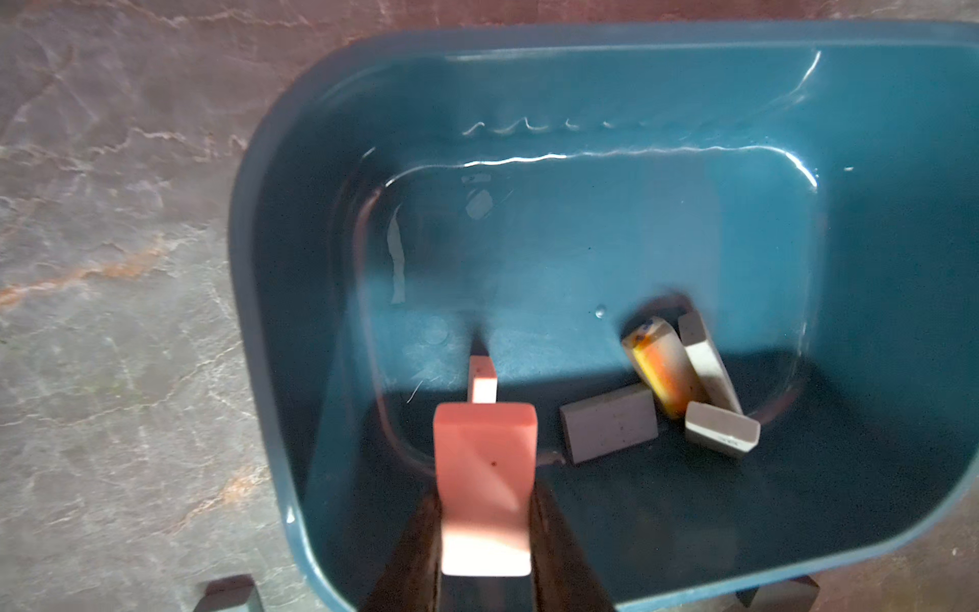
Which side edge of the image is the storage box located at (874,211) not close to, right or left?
left
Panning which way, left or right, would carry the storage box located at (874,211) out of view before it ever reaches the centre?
left
